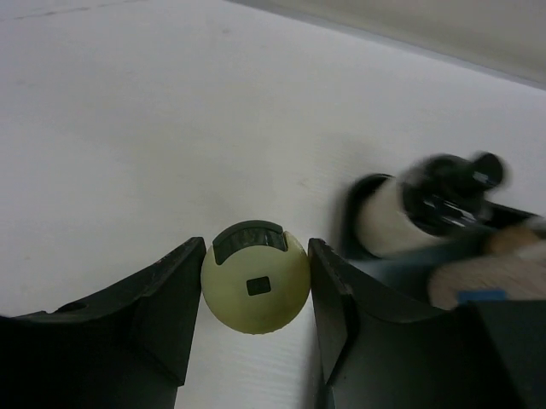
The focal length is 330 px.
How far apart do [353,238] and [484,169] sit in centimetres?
14.1

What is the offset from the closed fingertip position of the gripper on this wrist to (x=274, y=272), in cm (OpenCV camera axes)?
(0.8, 1.0, -1.0)

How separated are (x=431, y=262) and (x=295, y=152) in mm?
176

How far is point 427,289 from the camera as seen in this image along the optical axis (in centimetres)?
32.2

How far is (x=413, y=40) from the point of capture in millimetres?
424

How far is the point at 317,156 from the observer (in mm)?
349

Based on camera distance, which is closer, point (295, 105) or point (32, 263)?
point (32, 263)

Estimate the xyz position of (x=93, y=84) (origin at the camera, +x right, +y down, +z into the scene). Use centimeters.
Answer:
(-17.8, -12.8, 33.8)

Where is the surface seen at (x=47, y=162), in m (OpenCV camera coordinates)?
(-0.205, -0.044, 0.308)

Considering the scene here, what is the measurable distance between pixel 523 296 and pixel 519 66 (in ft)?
1.188

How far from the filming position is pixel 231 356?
0.281 m

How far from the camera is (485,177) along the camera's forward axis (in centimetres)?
19.9

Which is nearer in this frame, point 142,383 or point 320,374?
point 142,383

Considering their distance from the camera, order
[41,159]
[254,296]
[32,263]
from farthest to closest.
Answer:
[41,159], [32,263], [254,296]

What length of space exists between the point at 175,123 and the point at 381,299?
0.306 metres

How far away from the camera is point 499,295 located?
0.778 feet

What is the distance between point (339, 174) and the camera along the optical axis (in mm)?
346

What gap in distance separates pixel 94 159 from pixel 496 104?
0.466m

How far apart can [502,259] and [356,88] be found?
235mm

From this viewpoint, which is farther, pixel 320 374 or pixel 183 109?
pixel 183 109

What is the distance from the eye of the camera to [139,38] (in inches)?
14.29

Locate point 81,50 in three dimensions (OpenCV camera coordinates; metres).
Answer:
(-0.196, -0.168, 0.348)

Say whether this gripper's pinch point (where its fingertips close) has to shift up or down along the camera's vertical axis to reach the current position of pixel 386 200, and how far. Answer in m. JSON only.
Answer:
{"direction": "up", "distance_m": 0.024}

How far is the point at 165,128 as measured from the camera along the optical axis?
1.097 feet

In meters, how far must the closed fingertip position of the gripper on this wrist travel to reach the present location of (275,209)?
0.177

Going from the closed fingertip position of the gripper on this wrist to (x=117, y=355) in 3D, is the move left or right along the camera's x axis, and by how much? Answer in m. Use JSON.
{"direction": "left", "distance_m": 0.026}

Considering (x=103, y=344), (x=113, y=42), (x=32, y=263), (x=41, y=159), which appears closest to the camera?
(x=103, y=344)
